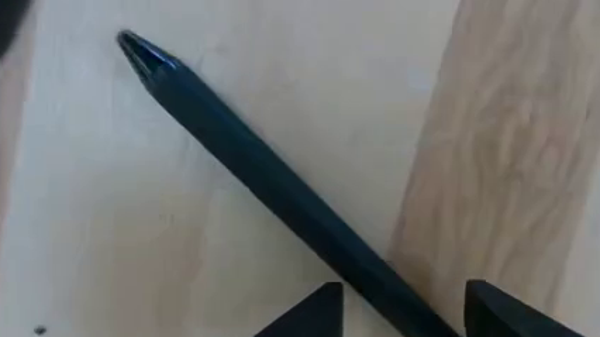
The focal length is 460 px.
In the gripper's camera frame, the direction toward the black pen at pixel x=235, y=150 is up.
Lining my fingers up with the black pen takes a sideways move of 3.9 cm left.
The along-axis distance from the fingertips to the black pen works out to 0.6 cm.
